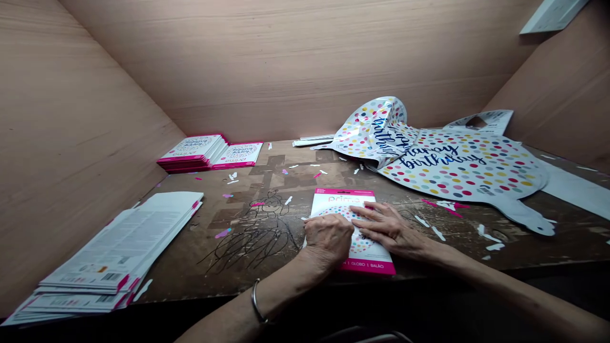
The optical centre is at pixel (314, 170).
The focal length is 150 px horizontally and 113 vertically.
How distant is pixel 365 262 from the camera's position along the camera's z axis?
231 mm

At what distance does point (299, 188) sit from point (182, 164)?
1.246 feet

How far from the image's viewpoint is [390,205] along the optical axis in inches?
12.59

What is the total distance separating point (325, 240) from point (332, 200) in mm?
136

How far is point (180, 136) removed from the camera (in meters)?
0.558

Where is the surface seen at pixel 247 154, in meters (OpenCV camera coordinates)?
(-0.244, -0.078, 0.545)

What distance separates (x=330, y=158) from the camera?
19.83 inches

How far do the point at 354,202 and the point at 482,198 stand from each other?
0.911 ft

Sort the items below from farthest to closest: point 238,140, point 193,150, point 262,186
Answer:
point 238,140
point 193,150
point 262,186

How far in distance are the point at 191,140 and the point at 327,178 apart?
52.4 cm

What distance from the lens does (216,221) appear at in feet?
1.103

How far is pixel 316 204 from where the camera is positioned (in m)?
0.335

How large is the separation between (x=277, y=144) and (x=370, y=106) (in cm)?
40.0

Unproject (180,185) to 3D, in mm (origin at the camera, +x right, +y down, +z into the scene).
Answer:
(-397, 57, 444)

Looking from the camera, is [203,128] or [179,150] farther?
[203,128]

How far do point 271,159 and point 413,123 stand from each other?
620mm

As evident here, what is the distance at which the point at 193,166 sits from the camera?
468mm

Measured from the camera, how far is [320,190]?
366 mm

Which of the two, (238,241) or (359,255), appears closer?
(359,255)

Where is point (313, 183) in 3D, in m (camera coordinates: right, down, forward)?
(-0.004, 0.046, 0.413)

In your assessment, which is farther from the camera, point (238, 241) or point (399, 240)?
point (238, 241)

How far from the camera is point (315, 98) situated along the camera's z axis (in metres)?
0.522

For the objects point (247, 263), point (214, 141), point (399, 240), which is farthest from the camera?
point (214, 141)
